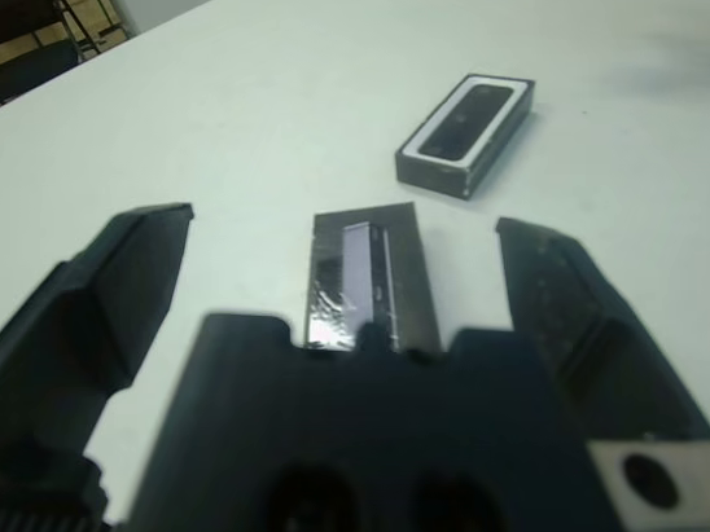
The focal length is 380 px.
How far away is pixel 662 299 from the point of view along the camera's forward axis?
0.167m

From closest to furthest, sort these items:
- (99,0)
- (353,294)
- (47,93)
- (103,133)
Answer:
(353,294) < (103,133) < (47,93) < (99,0)

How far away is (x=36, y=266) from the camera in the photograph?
25.3 centimetres

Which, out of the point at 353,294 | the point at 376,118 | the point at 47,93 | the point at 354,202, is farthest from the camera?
the point at 47,93

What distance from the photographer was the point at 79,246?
260 millimetres

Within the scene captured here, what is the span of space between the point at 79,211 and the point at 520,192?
1.035 ft

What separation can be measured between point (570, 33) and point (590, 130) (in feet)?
0.516

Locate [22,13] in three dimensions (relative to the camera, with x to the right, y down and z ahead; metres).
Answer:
(-1.650, -1.255, 1.746)

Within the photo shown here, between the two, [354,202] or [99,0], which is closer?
[354,202]

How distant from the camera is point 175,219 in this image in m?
0.099

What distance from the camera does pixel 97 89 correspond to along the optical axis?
0.449 m

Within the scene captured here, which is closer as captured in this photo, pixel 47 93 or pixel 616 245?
pixel 616 245

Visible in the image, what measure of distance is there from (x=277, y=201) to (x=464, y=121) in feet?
0.437

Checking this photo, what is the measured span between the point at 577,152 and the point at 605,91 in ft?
0.259

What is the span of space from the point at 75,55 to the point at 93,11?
60.1 centimetres

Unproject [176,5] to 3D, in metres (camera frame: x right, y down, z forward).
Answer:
(-1.115, -1.632, 2.282)

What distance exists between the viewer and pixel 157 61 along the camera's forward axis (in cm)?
47.0

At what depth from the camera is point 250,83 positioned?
0.384m

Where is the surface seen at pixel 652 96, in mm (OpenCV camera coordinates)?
(204, -116, 261)

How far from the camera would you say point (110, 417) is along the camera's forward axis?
0.571 feet

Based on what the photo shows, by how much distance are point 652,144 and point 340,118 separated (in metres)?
0.214

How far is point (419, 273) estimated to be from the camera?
0.558 feet

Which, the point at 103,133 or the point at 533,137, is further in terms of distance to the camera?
the point at 103,133
